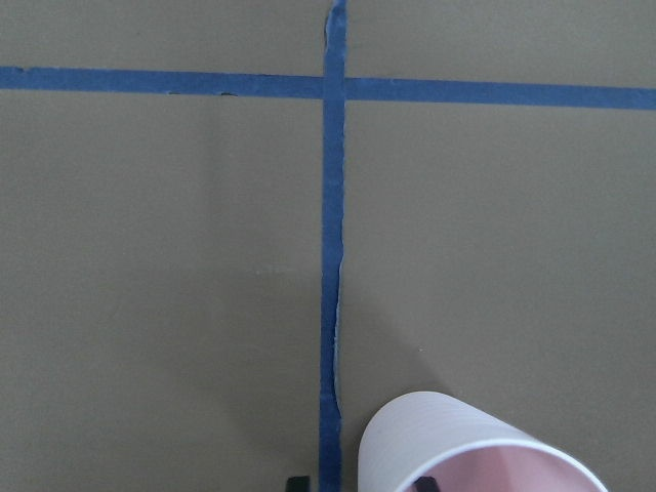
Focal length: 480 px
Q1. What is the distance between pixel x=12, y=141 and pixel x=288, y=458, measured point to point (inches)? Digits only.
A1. 7.1

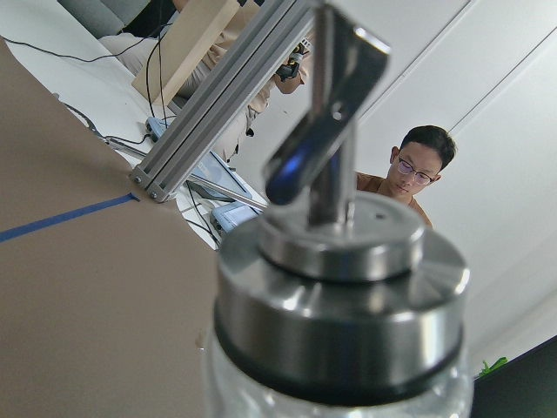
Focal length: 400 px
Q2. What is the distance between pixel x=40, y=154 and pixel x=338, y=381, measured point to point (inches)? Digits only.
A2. 19.2

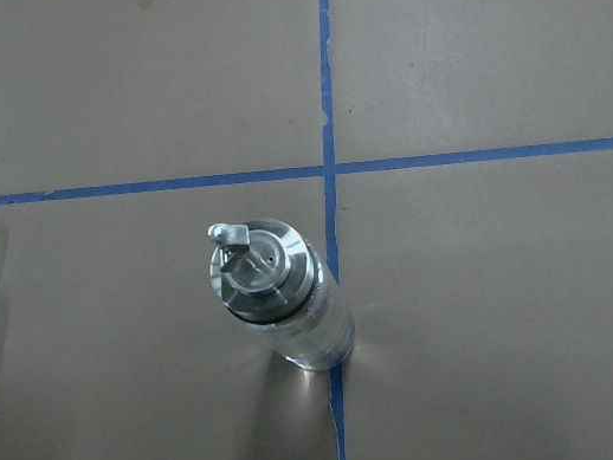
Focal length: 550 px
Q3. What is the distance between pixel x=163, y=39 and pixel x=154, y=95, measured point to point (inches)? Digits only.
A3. 2.7

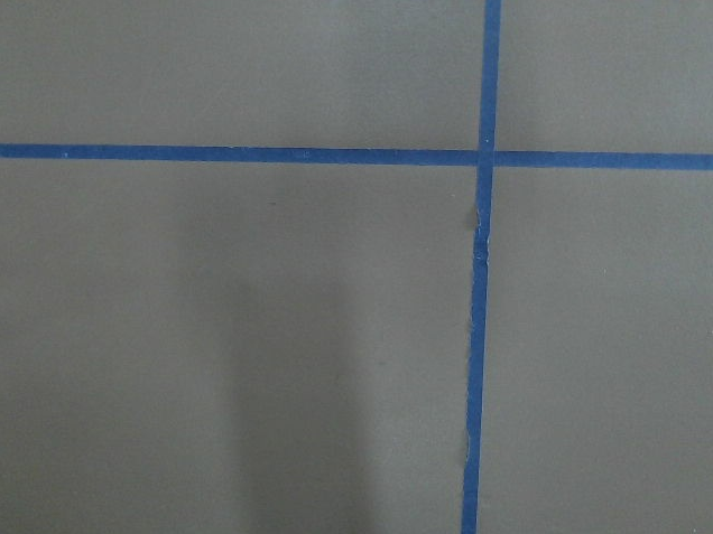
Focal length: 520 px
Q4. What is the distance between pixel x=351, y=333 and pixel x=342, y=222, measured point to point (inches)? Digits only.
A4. 3.0

